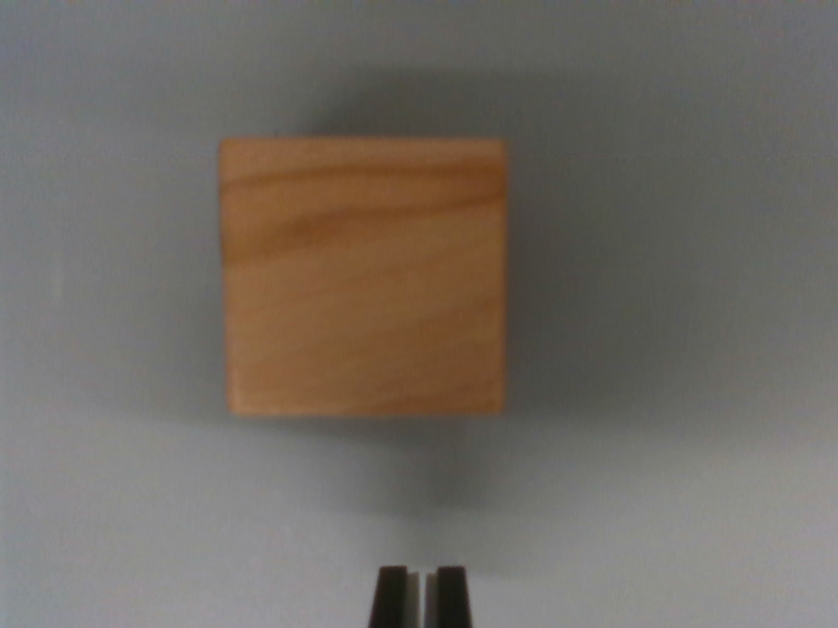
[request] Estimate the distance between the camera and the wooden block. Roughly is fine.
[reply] 5 inches
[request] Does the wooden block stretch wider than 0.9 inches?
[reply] Yes
